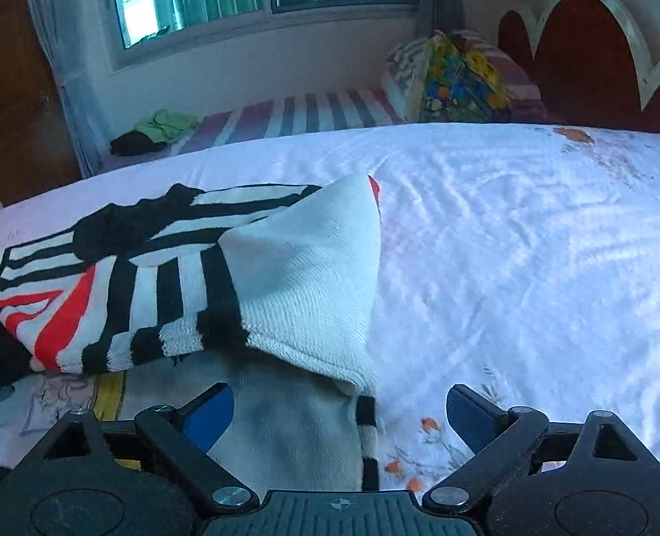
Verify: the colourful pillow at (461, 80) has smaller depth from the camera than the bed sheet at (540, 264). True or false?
False
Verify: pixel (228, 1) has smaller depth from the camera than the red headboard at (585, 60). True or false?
False
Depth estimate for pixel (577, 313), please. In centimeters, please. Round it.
20
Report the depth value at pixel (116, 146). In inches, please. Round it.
54
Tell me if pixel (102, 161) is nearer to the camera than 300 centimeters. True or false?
True
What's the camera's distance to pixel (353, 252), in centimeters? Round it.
22
